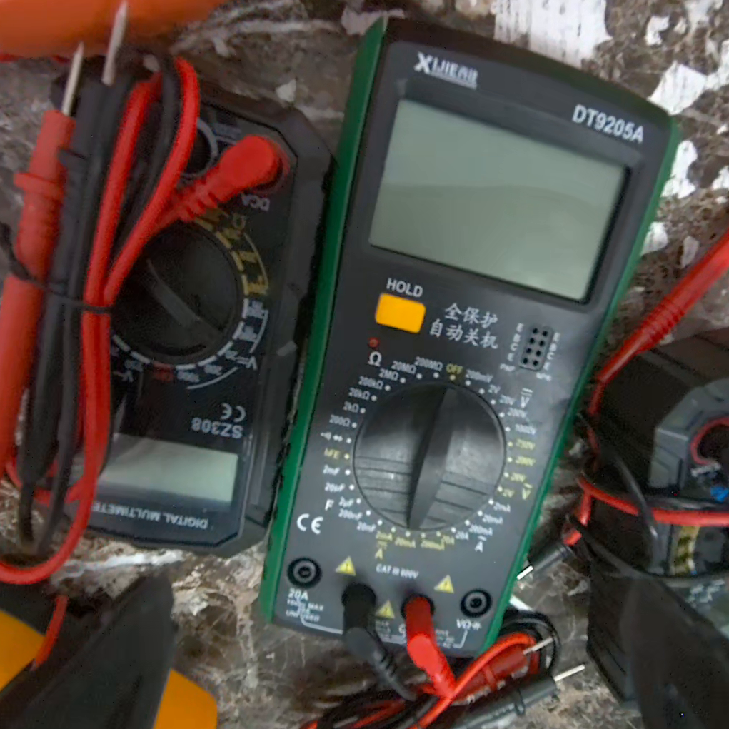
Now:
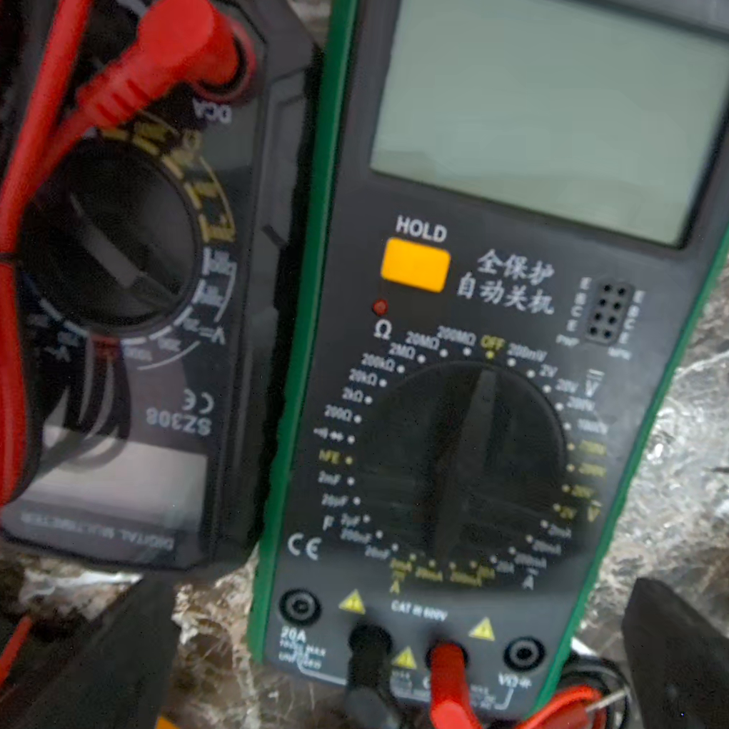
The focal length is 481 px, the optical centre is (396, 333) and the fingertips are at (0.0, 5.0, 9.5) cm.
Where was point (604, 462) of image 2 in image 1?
[533, 455]
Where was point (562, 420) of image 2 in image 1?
[504, 425]
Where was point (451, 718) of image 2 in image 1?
[423, 649]
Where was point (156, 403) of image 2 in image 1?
[200, 414]
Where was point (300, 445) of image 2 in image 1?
[309, 445]
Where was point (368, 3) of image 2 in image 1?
[369, 131]
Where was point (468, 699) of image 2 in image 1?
[434, 639]
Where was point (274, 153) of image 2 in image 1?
[300, 232]
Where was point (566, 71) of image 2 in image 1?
[507, 180]
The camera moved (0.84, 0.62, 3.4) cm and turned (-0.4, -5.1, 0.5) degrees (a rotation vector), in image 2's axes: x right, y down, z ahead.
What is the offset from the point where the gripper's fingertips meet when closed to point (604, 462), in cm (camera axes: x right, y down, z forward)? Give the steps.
In image 1: (533, 455)
Lens distortion: small
Corrected for the turn = (533, 455) rotated by (0.4, 5.1, -0.5) degrees = (581, 454)
Parallax in x = 581 - 604 = -23 px
Pixels from centre = 581 - 396 = 185 px
Depth = (focal length * move right - pixels from centre * move ahead) / parallax = (481 * 0.84 - 185 * 3.4) / (-23) = (404.04 - 629) / (-23) = -224.96 / (-23) = 9.8 cm
Right of the camera = (x - centre x) * depth / focal length = (604 - 396) * 9.8 / 481 = 4.2 cm
Down from the camera = (y - centre y) * depth / focal length = (462 - 333) * 9.8 / 481 = 2.6 cm
From the fingertips = (right, down, depth) - fingertips = (4.2, 2.6, 9.8) - (0.0, 5.0, 9.5) = (4.2, -2.4, 0.3) cm
Between the fingers? no
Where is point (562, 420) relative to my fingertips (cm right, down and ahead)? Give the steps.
In image 1: (504, 425)
Lens distortion: small, but non-square pixels can throw off triangulation
Estimated depth: about 9.9 cm
Right of the camera = (x - centre x) * depth / focal length = (562 - 396) * 9.9 / 481 = 3.4 cm
Down from the camera = (y - centre y) * depth / focal length = (420 - 333) * 9.9 / 481 = 1.8 cm
From the fingertips = (right, down, depth) - fingertips = (3.4, 1.8, 9.9) - (0.0, 5.0, 9.5) = (3.4, -3.2, 0.4) cm
Between the fingers? no
